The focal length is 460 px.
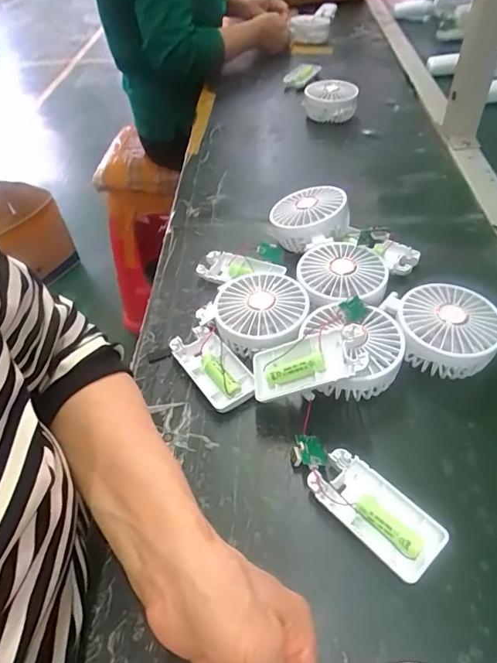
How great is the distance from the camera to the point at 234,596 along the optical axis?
0.712ft

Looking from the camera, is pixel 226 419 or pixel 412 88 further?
pixel 412 88

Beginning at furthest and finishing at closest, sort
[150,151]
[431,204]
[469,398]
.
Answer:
1. [150,151]
2. [431,204]
3. [469,398]

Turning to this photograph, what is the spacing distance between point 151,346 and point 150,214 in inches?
32.33

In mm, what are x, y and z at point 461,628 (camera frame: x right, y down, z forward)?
(129, 180, 275)

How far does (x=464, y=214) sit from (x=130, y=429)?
48.2 centimetres

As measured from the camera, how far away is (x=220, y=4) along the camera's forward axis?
976 millimetres

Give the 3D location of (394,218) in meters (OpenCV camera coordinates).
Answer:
(0.184, -0.142, 0.575)

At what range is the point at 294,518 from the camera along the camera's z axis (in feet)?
1.085

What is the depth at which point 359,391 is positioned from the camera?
38.1cm

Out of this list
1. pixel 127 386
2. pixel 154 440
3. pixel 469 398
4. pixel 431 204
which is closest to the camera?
pixel 154 440

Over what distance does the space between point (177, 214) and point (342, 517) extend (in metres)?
0.447

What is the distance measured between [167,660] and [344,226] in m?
0.421

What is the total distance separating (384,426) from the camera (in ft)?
1.228

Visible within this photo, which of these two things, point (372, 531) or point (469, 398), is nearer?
point (372, 531)

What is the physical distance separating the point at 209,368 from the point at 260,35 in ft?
3.265

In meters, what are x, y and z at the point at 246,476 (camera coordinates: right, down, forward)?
(-0.001, 0.112, 0.355)

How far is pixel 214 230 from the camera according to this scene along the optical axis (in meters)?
0.579

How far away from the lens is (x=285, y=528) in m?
0.325

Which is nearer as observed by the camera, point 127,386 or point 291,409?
point 127,386

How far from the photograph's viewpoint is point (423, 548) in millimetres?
294

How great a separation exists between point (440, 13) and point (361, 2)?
0.251 metres

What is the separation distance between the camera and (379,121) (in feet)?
2.540
